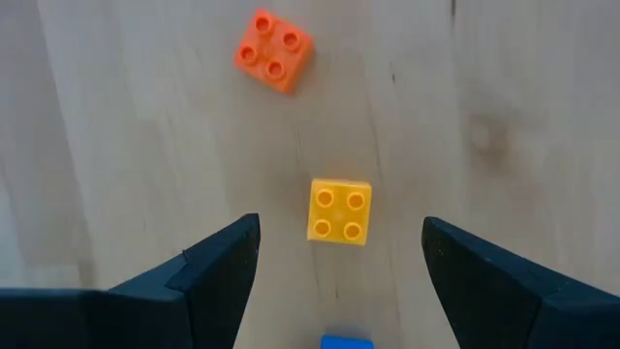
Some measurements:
Q: Distance of the counter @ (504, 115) relative to the orange block @ (273, 48)? (Unit: inches) Use a full sentence.
A: The Euclidean distance from the orange block @ (273, 48) to the counter measures 5.2 inches.
Q: More than 0.51 inches wide: is that true of the yellow block @ (338, 210)? Answer yes or no.
A: yes
Q: Camera-to-counter range? (Unit: inches) Use a full sentence.
A: The counter has a depth from the camera of 6.9 inches.
